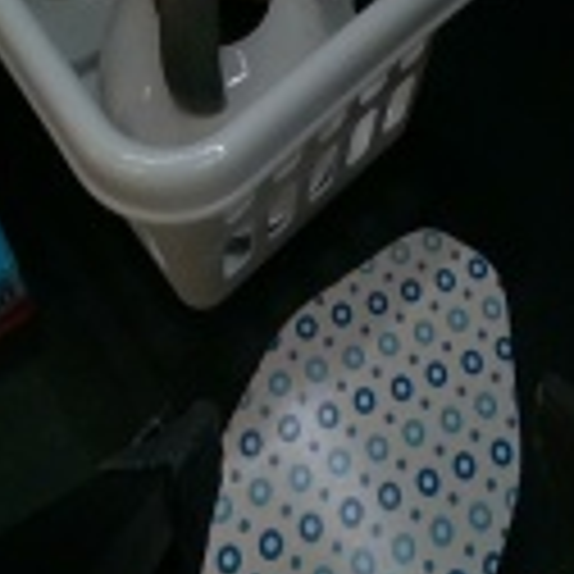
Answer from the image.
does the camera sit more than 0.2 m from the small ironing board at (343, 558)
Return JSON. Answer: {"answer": true}
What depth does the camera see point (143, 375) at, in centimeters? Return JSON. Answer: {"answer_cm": 29.8}
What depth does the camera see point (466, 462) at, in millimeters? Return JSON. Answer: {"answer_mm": 267}
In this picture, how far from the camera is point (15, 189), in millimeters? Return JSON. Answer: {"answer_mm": 338}
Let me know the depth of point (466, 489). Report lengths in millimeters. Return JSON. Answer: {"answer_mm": 260}
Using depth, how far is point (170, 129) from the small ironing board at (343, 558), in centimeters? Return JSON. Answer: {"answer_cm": 14.1}
